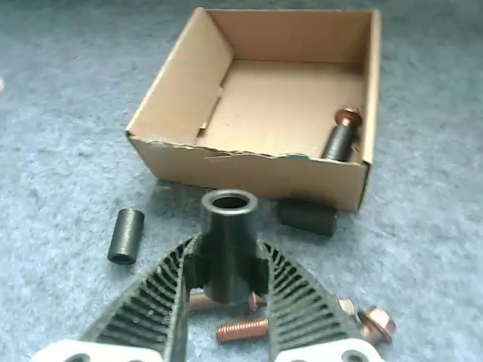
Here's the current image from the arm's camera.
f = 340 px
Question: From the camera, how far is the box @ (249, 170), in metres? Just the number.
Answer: 0.217

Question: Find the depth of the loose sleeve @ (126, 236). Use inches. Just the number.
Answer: 8.6

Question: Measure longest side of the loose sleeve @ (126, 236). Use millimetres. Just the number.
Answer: 36

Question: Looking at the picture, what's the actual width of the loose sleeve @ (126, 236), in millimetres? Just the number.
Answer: 18

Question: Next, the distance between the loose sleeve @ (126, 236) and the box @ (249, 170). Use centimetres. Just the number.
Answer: 9.0

